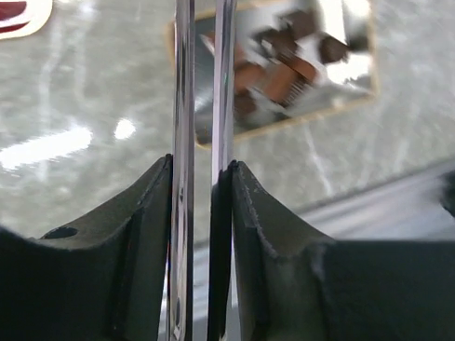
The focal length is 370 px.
**Question:** Could the fingertips reach the tin at (365, 14) only by traveling more than 420 millimetres in a straight line? (yes/no)
**Answer:** no

**Question:** Horizontal direction for moving the lumps at (280, 70) to the tin at (365, 14)? (left/right)
**Answer:** right

